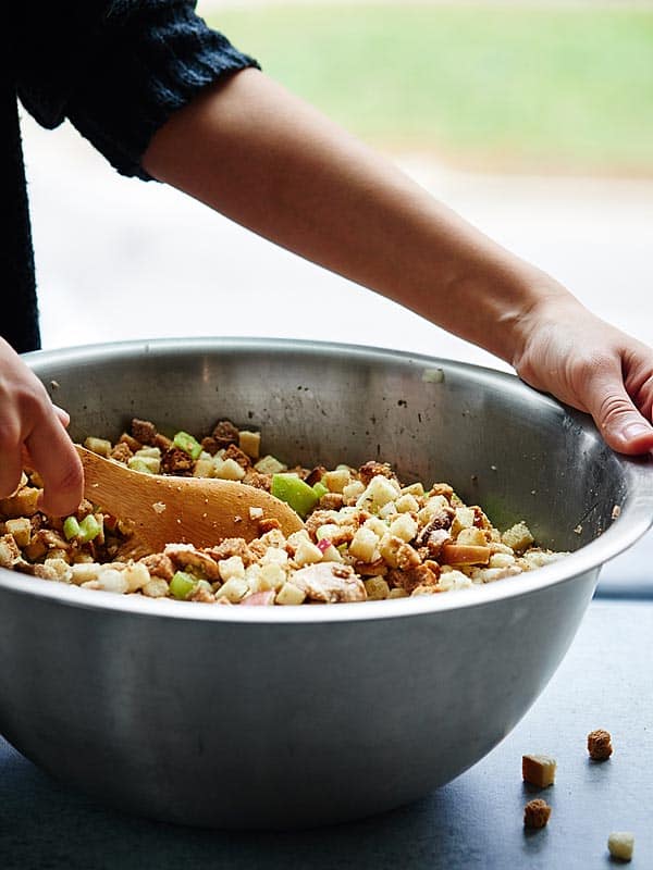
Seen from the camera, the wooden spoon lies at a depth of 1058 mm.
